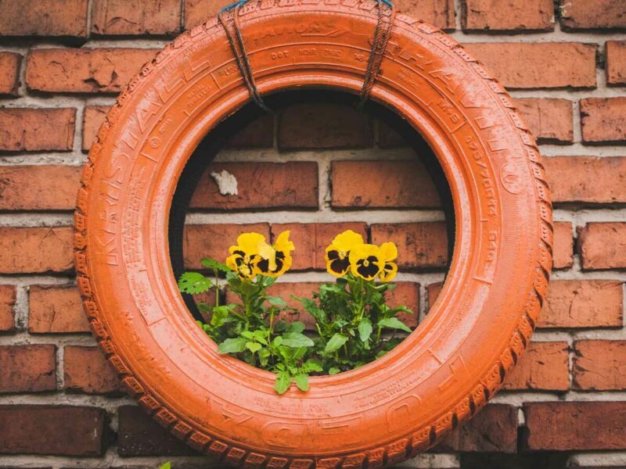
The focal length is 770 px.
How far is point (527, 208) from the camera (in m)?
0.814
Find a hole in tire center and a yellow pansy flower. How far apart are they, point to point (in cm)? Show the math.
Hole in tire center: at (317, 194), depth ~ 94.4 cm
Yellow pansy flower: at (341, 252), depth ~ 81.9 cm
Offset across the image ~ 7.3 cm
Depth offset = 94.4 - 81.9 = 12.5 cm
Straight-line distance = sqrt(offset across the image**2 + depth offset**2) = sqrt(7.3**2 + 12.5**2) = 14.5 cm
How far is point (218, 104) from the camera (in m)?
0.849
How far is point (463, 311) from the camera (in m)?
0.803
